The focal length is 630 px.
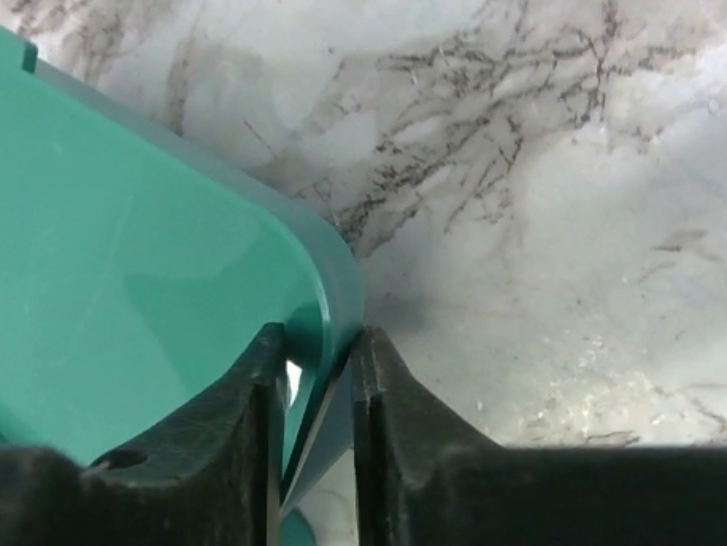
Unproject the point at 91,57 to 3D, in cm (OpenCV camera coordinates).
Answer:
(-12.5, -9.8, 27.9)

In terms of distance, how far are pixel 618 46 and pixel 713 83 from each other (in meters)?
0.03

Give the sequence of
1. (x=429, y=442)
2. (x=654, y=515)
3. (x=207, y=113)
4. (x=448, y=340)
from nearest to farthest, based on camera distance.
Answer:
(x=654, y=515)
(x=429, y=442)
(x=448, y=340)
(x=207, y=113)

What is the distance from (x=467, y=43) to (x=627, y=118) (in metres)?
0.06

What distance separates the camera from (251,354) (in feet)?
0.39

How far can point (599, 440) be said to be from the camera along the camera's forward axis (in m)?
0.22

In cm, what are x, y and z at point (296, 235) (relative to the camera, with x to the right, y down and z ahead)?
(-1.4, -0.8, 13.3)

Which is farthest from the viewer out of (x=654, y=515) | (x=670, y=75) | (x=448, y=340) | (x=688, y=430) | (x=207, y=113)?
(x=207, y=113)

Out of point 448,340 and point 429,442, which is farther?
point 448,340

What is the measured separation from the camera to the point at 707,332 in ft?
0.64

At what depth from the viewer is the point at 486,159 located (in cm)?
21.2

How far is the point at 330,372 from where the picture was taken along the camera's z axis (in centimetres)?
13.2

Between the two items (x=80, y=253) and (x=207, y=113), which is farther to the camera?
(x=207, y=113)

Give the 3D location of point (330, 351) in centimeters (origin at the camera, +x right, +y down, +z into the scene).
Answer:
(-0.7, 1.6, 13.0)

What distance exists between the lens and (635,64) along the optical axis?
0.19m

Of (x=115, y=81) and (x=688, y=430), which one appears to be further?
(x=115, y=81)

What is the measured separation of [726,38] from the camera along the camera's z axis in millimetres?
175

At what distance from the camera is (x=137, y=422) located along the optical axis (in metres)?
0.21

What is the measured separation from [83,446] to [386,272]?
0.414 ft

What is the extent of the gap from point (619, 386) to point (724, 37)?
0.11 meters

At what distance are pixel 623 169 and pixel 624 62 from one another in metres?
0.03

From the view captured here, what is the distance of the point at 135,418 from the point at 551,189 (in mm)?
156

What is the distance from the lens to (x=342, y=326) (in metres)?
0.13
